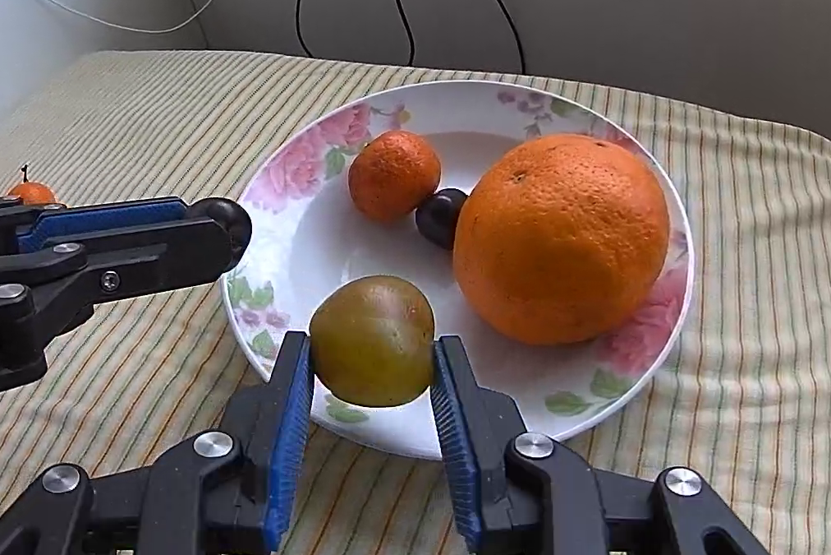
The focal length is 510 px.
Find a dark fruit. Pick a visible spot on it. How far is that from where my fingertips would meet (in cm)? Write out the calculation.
Where the fingertips would meet: pixel (370, 359), depth ≈ 12.9 cm
Dark fruit: pixel (438, 215), depth ≈ 19.5 cm
Ahead = object depth - fingertip depth = 19.5 - 12.9 = 6.6 cm
Right of the fingertips ≈ 2.7 cm
Down from the fingertips ≈ -3.8 cm
Distance = sqrt(ahead^2 + right^2 + down^2) = sqrt(6.6^2 + 2.7^2 + (-3.8)^2) = 8.1 cm
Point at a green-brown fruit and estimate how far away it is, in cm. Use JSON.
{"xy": [374, 330], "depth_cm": 10.6}
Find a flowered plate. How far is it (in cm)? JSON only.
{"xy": [310, 245], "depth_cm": 20.8}
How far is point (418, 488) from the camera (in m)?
0.14
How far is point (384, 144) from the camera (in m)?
0.20
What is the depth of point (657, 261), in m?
0.13
